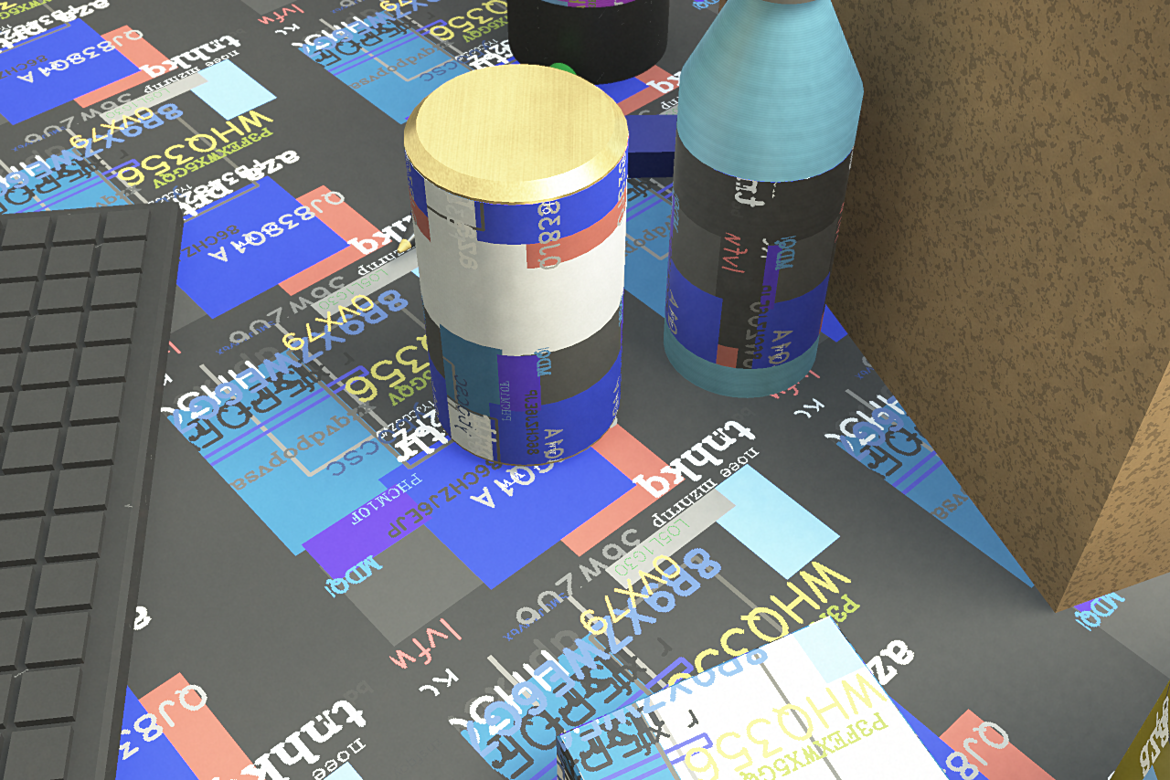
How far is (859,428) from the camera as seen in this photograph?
0.475m

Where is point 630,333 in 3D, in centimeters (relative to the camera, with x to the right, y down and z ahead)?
(1.7, -2.1, 50.7)

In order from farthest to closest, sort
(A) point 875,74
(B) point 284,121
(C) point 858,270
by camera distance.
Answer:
1. (B) point 284,121
2. (C) point 858,270
3. (A) point 875,74

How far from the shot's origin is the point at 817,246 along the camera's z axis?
1.445 ft

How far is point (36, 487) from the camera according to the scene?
1.423 feet

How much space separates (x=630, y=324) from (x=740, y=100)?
0.424 feet

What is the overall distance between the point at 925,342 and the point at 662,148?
0.531 ft

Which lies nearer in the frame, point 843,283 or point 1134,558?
point 1134,558

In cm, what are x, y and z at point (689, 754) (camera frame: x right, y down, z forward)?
(2.8, 9.6, 35.5)

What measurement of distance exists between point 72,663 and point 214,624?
0.044 metres

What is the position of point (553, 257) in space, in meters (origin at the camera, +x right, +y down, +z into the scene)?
(-0.009, -0.039, 0.391)

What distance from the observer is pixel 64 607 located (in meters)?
0.403

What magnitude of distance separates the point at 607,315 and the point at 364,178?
189 mm

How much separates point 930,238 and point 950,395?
53 mm

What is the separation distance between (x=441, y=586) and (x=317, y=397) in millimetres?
96

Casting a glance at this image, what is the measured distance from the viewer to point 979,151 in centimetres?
39.4

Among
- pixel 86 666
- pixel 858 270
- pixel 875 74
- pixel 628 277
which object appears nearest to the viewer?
pixel 86 666

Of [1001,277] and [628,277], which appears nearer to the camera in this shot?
[1001,277]

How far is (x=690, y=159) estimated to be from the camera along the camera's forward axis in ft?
1.394

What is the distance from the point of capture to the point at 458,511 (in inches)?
17.67

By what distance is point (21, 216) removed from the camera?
53.1cm

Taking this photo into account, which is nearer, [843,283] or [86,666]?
[86,666]

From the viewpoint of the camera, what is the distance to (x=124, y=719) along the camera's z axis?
396 mm
